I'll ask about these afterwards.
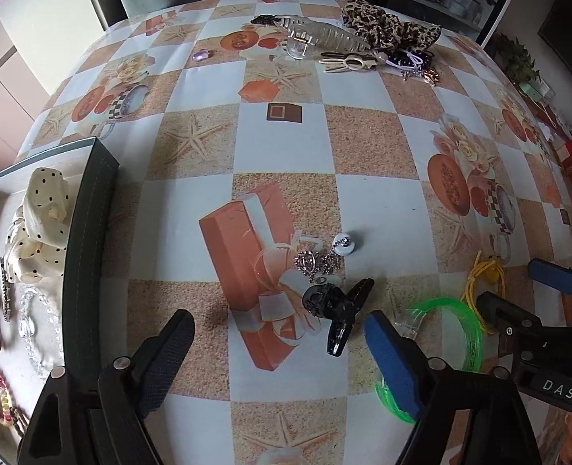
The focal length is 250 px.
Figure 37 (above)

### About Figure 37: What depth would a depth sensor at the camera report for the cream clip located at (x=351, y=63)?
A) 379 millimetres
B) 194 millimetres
B

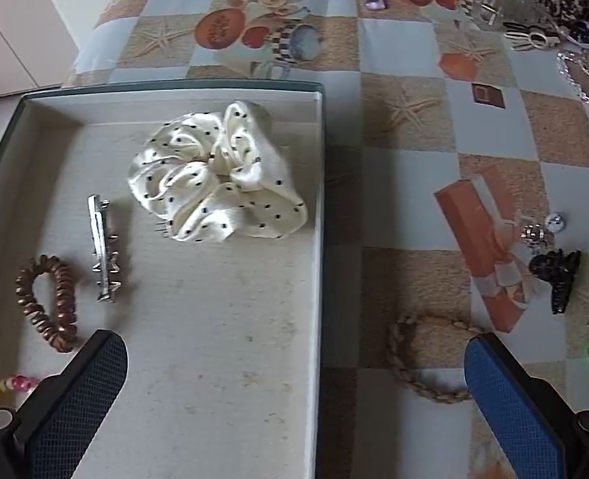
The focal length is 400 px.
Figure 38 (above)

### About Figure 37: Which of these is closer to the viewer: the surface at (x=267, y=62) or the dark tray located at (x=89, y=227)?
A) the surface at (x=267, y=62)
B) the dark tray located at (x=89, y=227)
B

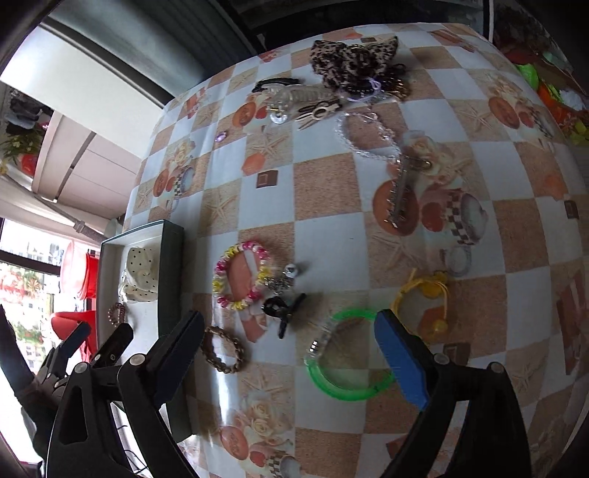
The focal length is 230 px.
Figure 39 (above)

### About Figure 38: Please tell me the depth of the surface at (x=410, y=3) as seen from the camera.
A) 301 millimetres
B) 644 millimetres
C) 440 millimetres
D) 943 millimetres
A

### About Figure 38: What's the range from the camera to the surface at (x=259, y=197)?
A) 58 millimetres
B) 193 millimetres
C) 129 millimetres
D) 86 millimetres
B

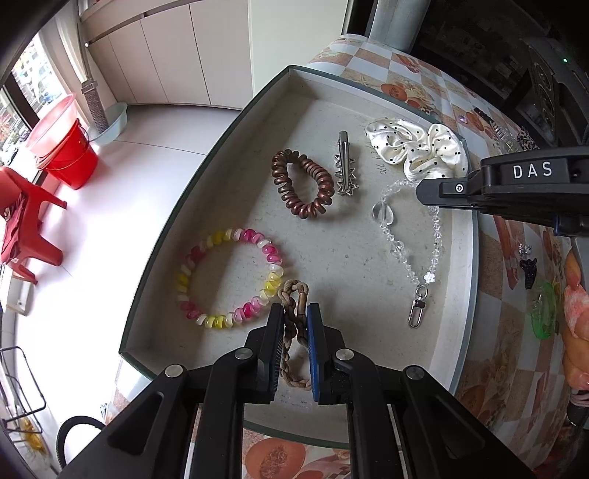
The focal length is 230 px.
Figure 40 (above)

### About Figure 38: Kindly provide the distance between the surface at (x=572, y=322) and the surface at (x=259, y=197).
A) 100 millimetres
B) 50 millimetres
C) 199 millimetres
C

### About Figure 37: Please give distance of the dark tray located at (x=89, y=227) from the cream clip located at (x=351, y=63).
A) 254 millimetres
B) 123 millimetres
A

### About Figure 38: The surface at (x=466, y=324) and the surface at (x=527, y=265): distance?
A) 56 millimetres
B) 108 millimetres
A

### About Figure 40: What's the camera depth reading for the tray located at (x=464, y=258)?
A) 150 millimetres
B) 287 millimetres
A

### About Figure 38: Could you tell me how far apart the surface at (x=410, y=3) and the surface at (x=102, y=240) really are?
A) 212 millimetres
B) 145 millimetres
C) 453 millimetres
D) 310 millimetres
D

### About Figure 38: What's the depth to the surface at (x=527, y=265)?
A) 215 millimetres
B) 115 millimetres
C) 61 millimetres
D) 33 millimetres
A

